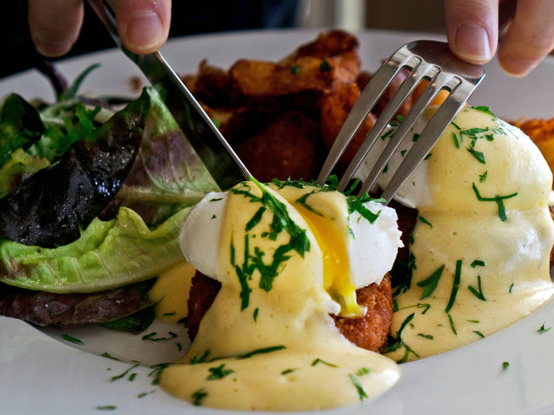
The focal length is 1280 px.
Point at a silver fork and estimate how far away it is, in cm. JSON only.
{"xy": [395, 134], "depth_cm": 40.2}
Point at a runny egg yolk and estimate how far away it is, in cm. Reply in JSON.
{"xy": [332, 260], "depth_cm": 35.7}
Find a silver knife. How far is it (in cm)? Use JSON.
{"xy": [169, 88], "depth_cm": 42.8}
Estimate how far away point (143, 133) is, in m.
0.43
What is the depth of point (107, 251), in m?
0.41
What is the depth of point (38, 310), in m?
0.39
